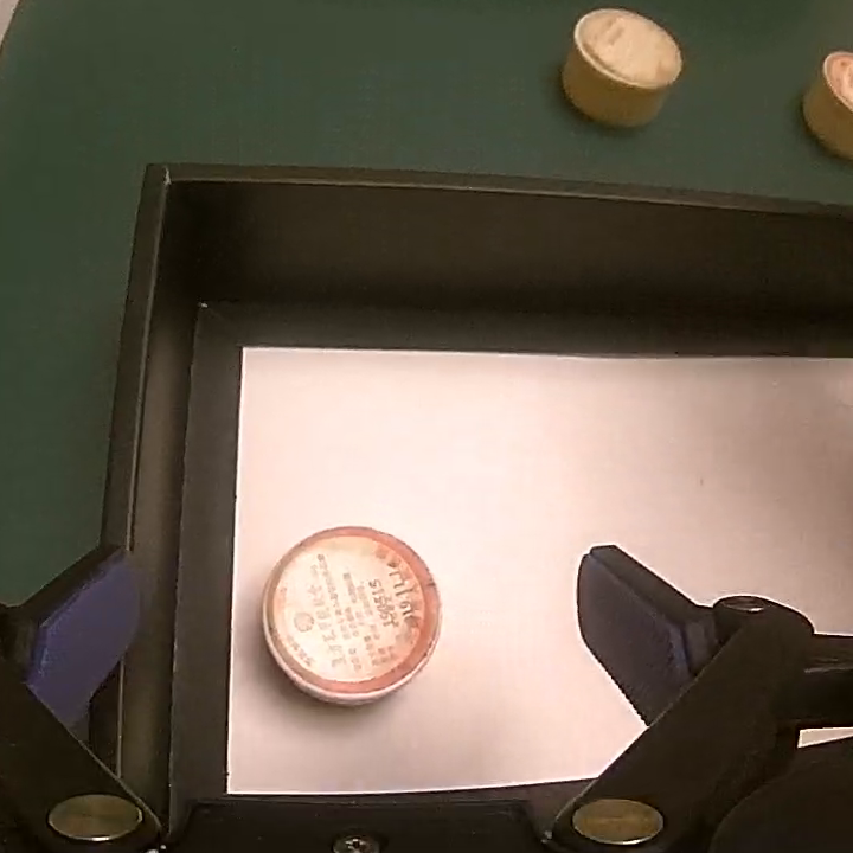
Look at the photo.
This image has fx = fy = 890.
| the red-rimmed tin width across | 41 millimeters |
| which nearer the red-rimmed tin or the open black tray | the red-rimmed tin |
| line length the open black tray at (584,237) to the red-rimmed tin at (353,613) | 113 millimeters |
